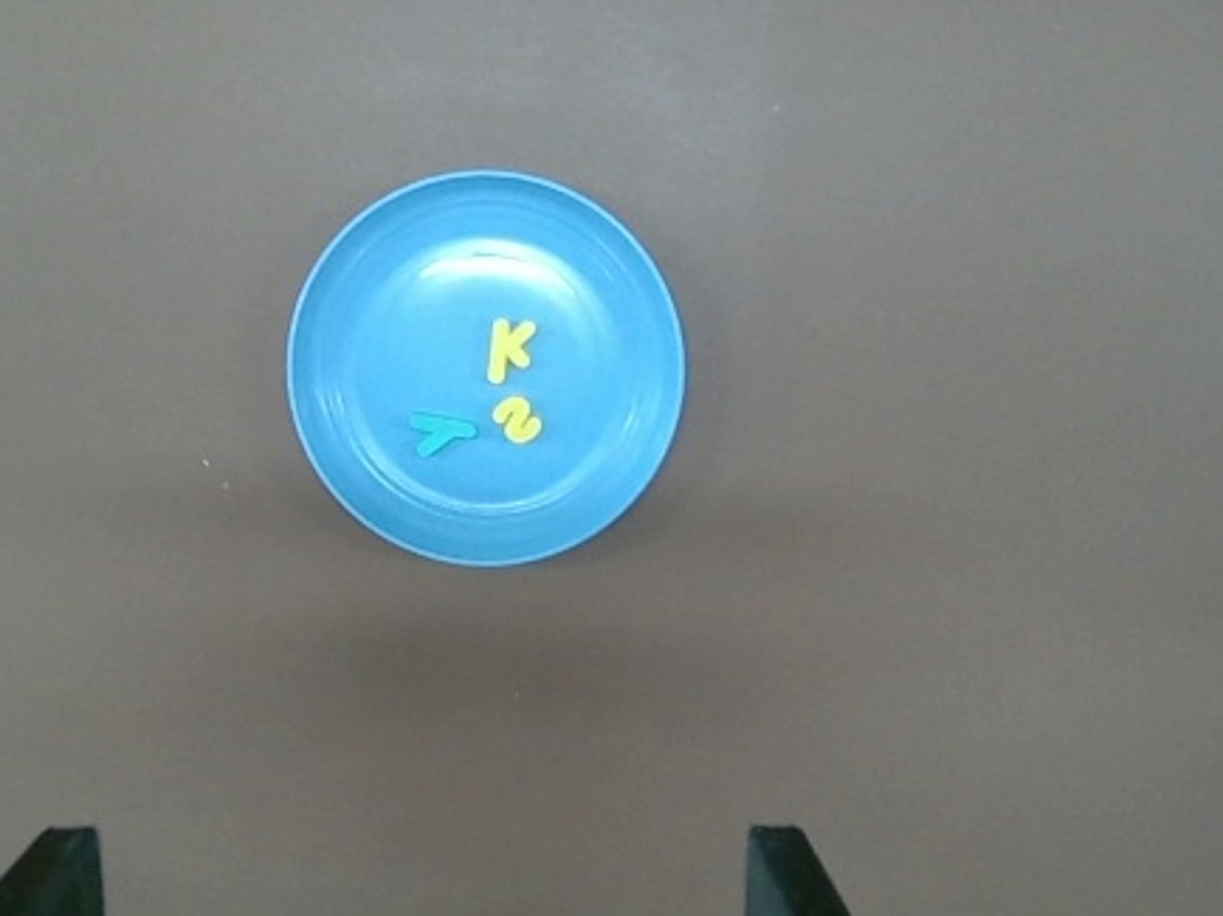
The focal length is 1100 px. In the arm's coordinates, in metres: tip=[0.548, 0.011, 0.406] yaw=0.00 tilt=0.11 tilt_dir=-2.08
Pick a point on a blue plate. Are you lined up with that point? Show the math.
Blue plate: at (483, 342)
Where the gripper would land: (517, 415)
Offset right in the image ≈ -0.017 m
Offset up in the image ≈ 0.038 m
Image right, in the arm's axes = (cos(yaw), sin(yaw)) = (cos(0.00), sin(0.00)) = (1.000, 0.000)
Image up, in the arm's axes = (-sin(yaw), cos(yaw)) = (0.000, 1.000)
Move = offset right · image right + offset up · image up = -0.017 · (1.000, 0.000) + 0.038 · (0.000, 1.000) = (-0.017, 0.038) m
New position = tip + move = (0.548, 0.011) + (-0.017, 0.038) = (0.531, 0.049) m
Length of the move = √((-0.017)² + 0.038²) = 0.042 m
Lined up (within 0.02 m)? 0.042 ≥ 0.02, so no
